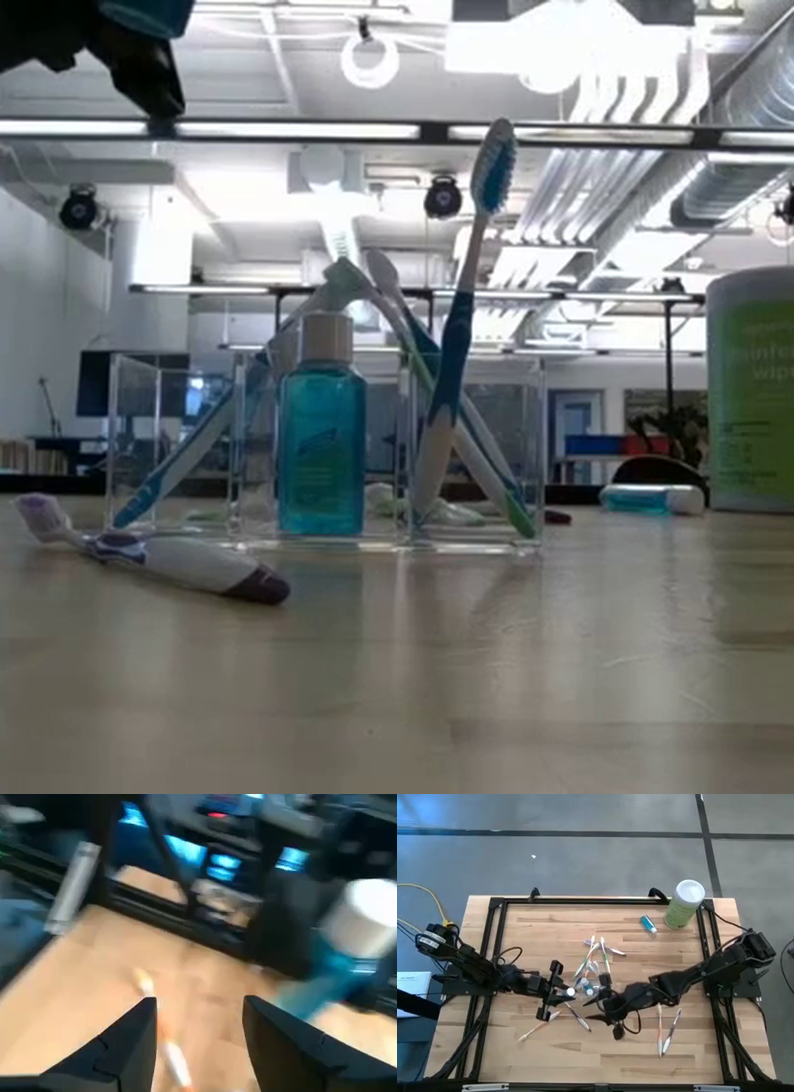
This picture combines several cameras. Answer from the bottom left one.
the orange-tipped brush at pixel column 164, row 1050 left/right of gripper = Left.
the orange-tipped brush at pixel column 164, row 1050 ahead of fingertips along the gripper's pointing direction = 21.2 centimetres.
